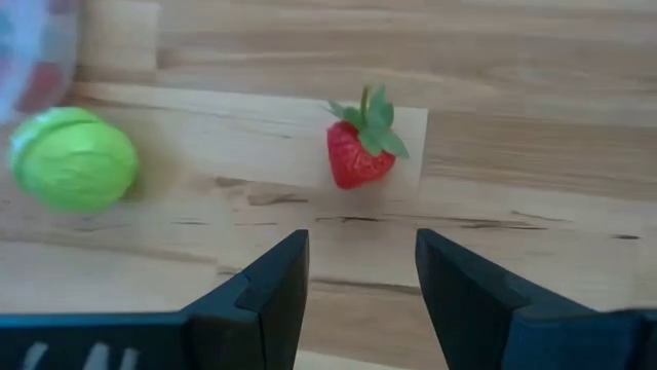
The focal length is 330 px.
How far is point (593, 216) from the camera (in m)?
0.16
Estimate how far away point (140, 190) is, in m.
0.19
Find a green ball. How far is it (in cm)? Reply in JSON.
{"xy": [75, 158], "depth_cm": 14.7}
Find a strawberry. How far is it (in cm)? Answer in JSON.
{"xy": [359, 154], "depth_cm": 14.1}
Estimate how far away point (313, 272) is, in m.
0.18
